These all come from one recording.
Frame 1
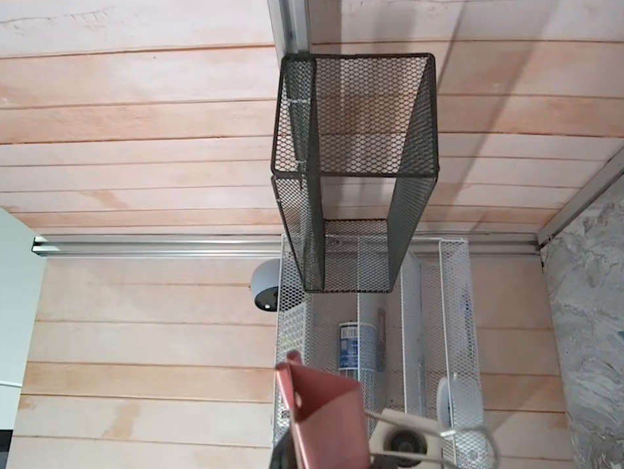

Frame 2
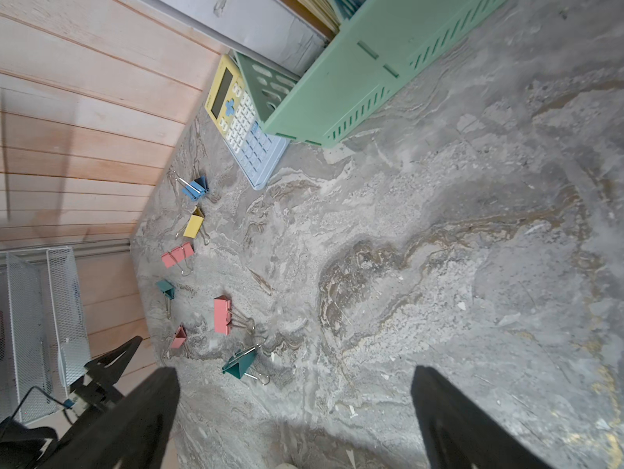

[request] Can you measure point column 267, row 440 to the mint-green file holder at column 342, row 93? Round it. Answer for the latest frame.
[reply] ~42 centimeters
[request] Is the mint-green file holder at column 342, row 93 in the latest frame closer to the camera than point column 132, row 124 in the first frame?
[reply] yep
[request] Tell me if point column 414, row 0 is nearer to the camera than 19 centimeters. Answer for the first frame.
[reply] nope
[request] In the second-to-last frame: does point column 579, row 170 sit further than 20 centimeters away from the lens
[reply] yep
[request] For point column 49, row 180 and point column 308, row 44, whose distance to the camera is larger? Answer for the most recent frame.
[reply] point column 49, row 180
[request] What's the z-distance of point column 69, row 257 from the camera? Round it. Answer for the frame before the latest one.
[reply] ~85 centimeters
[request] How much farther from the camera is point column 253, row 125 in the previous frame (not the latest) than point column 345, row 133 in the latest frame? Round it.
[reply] 27 centimeters
